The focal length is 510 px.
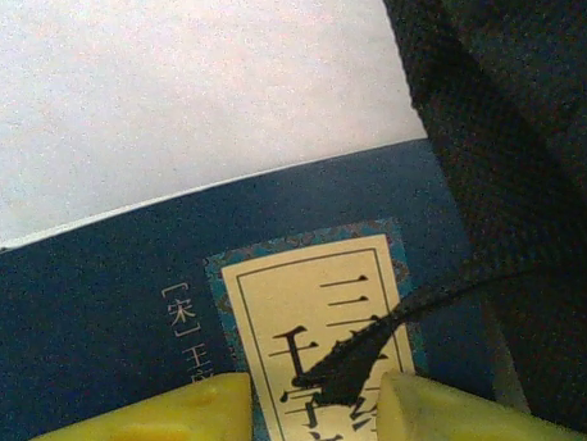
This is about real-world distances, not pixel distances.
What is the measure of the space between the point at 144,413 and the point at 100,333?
0.018 metres

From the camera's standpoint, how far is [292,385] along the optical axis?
0.295ft

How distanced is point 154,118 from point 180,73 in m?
0.011

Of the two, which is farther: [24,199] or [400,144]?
[24,199]

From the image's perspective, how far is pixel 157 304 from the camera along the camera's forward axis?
0.086 m

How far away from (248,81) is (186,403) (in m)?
0.057

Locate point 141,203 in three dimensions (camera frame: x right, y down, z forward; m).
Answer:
(-0.033, -0.004, 0.109)

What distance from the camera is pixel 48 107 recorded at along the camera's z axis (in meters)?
0.112

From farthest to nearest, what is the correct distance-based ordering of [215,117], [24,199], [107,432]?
[24,199] → [215,117] → [107,432]

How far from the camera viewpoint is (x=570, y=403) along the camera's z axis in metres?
0.067

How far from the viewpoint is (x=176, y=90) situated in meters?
0.100

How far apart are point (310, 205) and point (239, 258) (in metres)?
0.015

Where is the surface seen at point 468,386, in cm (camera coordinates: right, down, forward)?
(3.1, 2.9, 8.7)

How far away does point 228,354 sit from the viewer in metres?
0.088

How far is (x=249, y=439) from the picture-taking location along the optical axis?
92 millimetres

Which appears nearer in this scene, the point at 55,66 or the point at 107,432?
the point at 107,432

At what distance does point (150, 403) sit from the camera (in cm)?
7.8

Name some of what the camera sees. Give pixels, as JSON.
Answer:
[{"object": "thin black cord", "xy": [353, 359]}]
